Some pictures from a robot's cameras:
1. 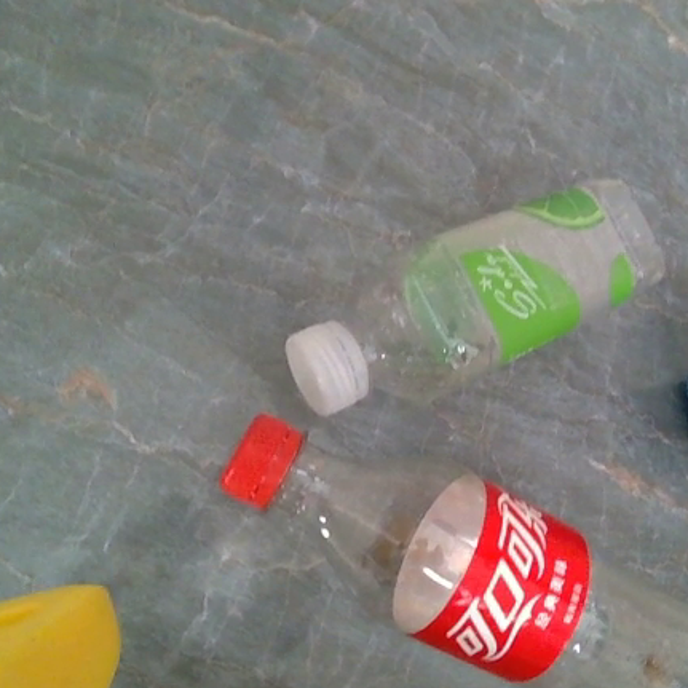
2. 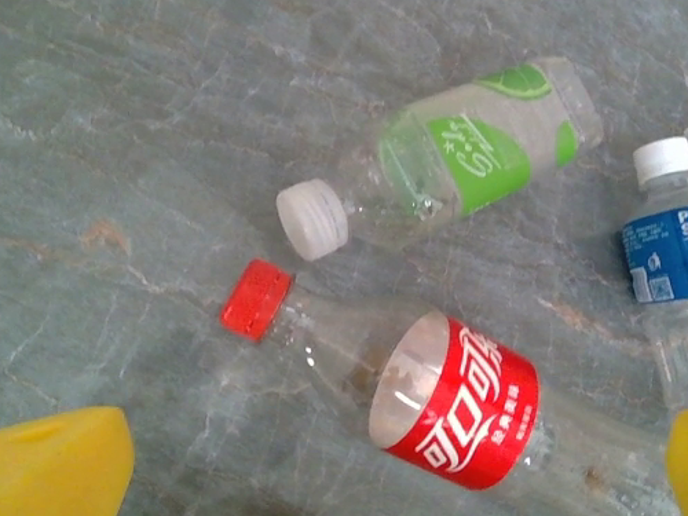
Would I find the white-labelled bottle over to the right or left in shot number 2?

Right

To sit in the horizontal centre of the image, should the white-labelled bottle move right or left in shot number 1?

Left

